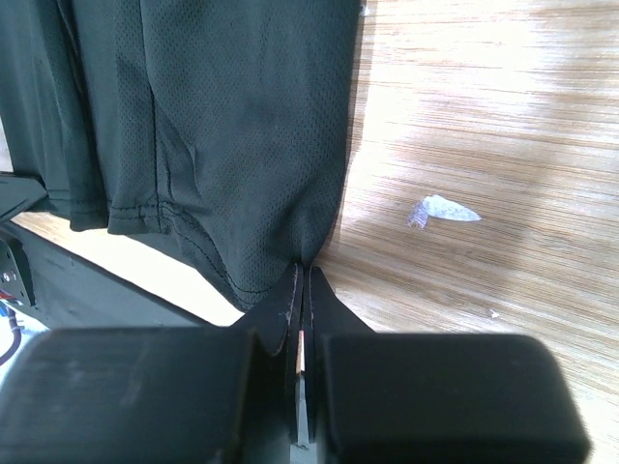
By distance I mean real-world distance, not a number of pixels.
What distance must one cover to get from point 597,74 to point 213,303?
18.2cm

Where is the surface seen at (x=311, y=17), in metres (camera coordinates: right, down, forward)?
(0.000, -0.061, 0.107)

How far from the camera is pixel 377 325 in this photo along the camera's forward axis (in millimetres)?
146

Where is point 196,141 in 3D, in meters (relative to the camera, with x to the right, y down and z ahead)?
(-0.047, -0.037, 0.155)

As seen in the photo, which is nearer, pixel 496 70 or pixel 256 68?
pixel 496 70

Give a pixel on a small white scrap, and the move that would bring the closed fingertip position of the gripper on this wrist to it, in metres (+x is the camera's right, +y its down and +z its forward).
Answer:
(440, 210), offset (0.043, -0.025, -0.033)

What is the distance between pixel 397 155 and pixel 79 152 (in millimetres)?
169

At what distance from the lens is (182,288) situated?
0.22 metres

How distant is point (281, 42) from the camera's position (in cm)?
11.7

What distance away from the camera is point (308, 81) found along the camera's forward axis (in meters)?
0.12

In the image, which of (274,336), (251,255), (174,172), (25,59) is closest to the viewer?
(274,336)

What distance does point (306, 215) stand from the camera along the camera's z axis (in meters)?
0.14

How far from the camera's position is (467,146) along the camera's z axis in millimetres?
106

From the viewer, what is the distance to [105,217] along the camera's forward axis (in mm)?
218

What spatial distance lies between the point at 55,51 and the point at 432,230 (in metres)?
0.19

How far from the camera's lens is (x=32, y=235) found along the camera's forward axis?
12.27 inches

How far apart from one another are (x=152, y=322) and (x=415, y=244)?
0.639 feet

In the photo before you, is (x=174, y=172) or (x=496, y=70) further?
(x=174, y=172)
